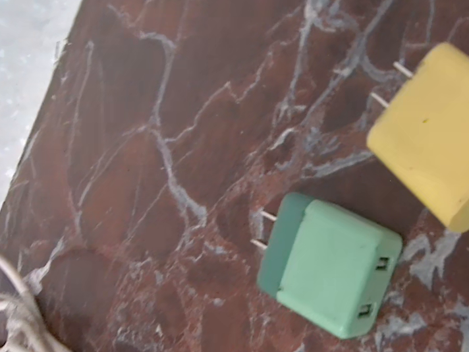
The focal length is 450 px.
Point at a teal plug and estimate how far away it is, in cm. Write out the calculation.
Location: (329, 260)
Edges: (269, 240), (384, 293)
Size in the image = sqrt((384 - 269)**2 + (293 - 240)**2) = 127 px
True size ~ 4.9 cm
Depth = focal length * true size / size in the image = 450 * 4.9 / 127 = 17.4 cm
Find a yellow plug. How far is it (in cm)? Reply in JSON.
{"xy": [461, 133], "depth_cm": 13.8}
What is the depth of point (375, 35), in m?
0.190
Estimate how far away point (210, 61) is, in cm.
25.3
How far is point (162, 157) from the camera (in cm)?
27.5
